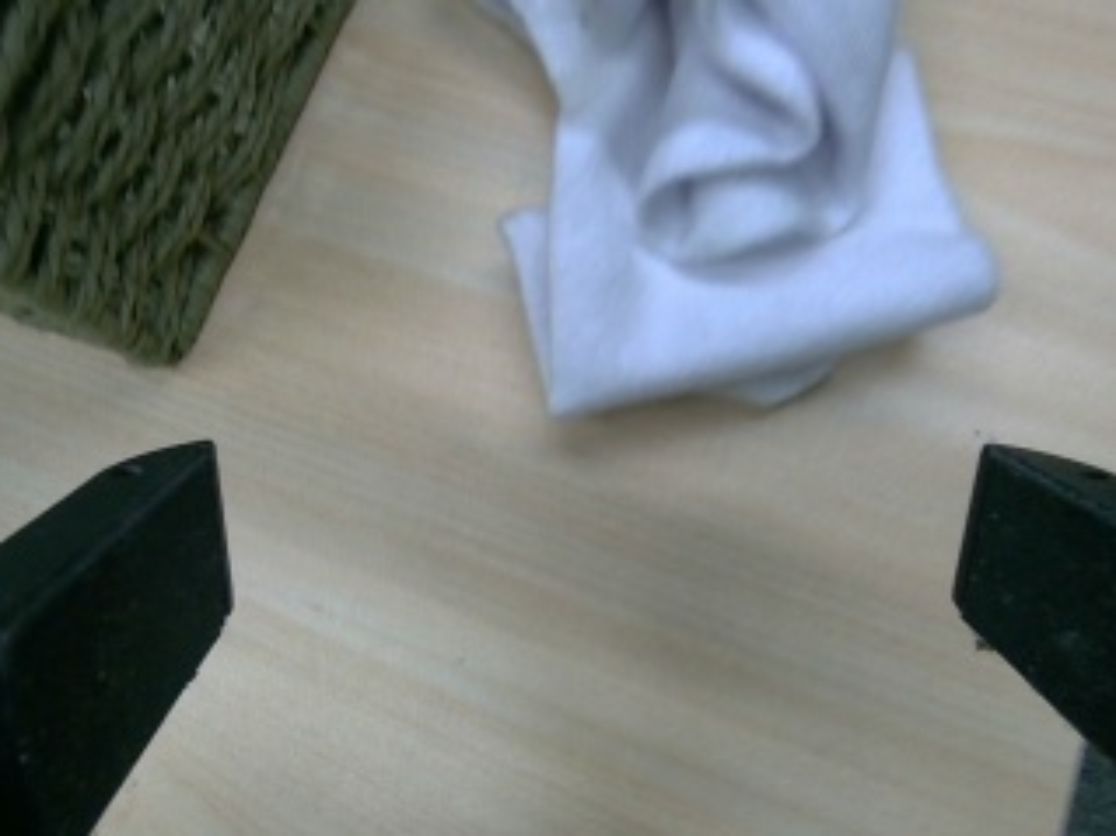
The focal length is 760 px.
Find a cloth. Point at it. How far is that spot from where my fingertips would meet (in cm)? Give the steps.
Where the fingertips would meet: pixel (583, 463), depth ≈ 11.2 cm
Cloth: pixel (750, 243), depth ≈ 14.2 cm
Ahead = object depth - fingertip depth = 14.2 - 11.2 = 3.0 cm
Right of the fingertips ≈ 3.4 cm
Down from the fingertips ≈ -3.9 cm
Total distance = √(ahead² + right² + down²) = √(3.0² + 3.4² + (-3.9)²) = 6.0 cm
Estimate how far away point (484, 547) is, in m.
0.158
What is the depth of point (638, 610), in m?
0.152
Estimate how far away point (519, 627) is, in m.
0.154
